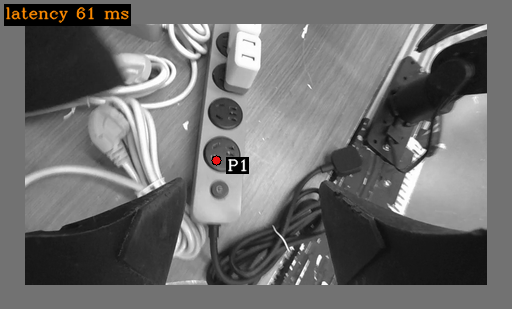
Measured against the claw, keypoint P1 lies left.
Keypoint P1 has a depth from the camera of 22.6 cm.
